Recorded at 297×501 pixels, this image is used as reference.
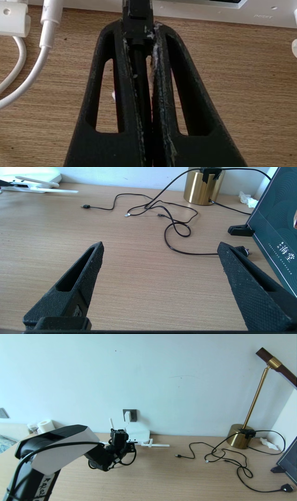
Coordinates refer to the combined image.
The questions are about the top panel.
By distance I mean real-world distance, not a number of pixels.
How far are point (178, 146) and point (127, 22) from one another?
0.052 m

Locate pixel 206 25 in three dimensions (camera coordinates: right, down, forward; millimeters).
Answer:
(28, -29, 169)

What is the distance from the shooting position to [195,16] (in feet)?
0.545

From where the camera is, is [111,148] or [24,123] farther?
[24,123]

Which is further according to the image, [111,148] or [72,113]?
[72,113]

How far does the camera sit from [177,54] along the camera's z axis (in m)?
0.112

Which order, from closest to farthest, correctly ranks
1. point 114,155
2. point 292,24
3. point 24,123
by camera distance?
point 114,155 → point 24,123 → point 292,24

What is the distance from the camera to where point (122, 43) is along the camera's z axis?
11.0 cm

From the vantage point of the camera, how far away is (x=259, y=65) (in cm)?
16.9

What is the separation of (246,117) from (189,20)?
53 millimetres

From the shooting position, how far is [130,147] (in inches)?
3.21

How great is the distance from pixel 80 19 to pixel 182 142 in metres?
0.094

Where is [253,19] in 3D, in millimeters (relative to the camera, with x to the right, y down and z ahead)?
(51, -32, 169)

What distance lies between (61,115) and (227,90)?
7.6cm

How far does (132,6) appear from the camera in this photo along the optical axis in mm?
120

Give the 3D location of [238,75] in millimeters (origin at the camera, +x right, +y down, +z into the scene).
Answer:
(42, -4, 166)

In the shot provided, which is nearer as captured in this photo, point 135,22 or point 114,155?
point 114,155

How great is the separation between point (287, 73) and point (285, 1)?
3.7 centimetres

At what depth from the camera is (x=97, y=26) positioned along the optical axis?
15.8cm

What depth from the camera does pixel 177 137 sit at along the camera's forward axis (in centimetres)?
8.5

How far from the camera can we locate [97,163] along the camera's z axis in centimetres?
7.6

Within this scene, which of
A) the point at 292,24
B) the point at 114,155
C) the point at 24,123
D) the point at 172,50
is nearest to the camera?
the point at 114,155
